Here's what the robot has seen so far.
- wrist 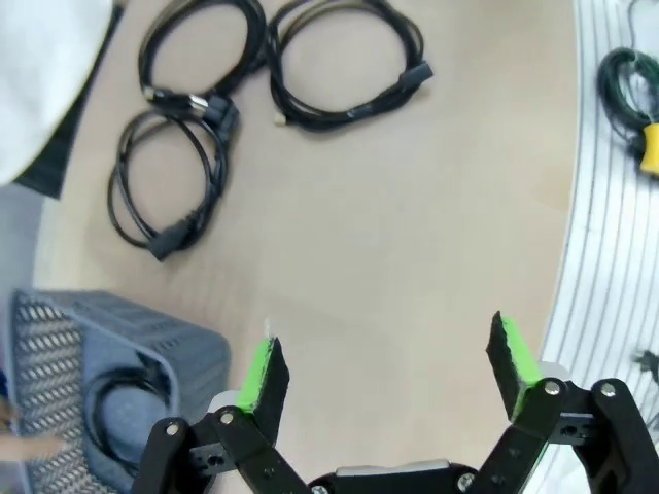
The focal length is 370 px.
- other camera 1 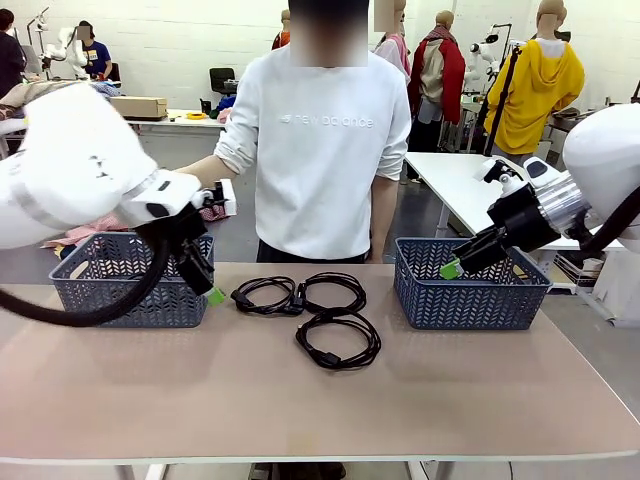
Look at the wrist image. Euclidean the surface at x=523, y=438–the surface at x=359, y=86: 35.4 cm.
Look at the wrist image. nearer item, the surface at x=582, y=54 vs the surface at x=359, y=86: The surface at x=359, y=86.
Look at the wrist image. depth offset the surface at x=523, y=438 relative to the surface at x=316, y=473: -28.1 cm.
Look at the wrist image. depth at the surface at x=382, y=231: 34.9 cm.
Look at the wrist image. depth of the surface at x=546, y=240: 32.7 cm.
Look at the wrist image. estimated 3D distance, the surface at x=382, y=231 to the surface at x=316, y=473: 26.6 cm.
